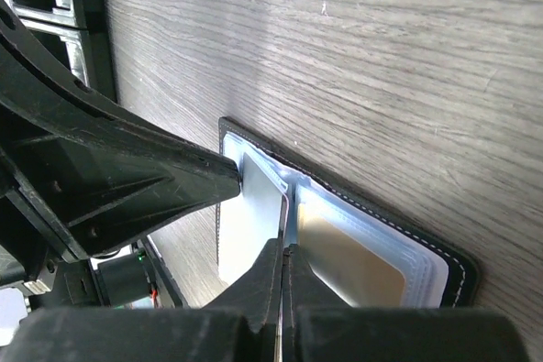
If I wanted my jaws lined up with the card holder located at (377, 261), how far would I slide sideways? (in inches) right: 1.3
